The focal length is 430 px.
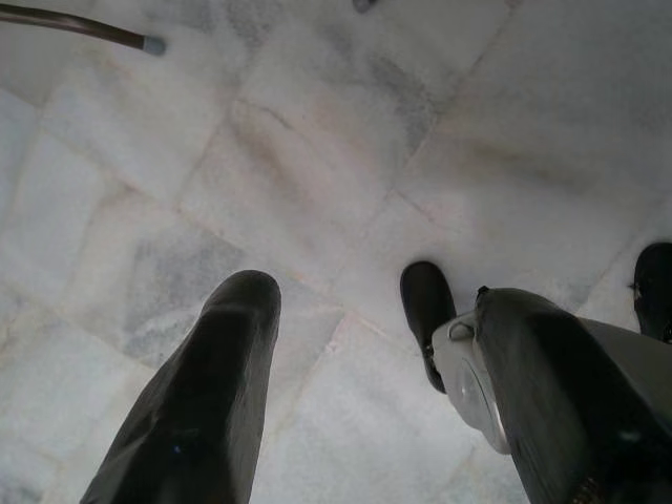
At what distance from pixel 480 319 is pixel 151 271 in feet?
2.215

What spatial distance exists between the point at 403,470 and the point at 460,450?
3.68 inches

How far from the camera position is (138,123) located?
666mm

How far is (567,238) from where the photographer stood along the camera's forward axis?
613 millimetres

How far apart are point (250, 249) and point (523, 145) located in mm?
434

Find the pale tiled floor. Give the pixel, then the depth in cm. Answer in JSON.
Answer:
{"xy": [314, 158], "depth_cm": 64.5}

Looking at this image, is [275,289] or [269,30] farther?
[269,30]

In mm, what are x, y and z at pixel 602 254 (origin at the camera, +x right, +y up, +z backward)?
(377, -7, -610)

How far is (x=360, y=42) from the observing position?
62.0 centimetres

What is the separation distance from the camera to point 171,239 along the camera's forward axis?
681 millimetres

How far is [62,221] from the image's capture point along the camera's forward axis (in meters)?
0.699

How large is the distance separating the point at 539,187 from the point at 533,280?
0.136 meters

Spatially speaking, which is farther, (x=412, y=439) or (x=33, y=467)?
(x=33, y=467)

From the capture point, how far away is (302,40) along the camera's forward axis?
62.9cm

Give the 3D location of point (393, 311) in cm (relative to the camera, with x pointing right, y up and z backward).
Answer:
(8.1, -9.3, -64.8)

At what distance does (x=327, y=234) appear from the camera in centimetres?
65.2

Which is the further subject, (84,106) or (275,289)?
(84,106)

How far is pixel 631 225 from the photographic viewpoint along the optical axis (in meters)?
0.603
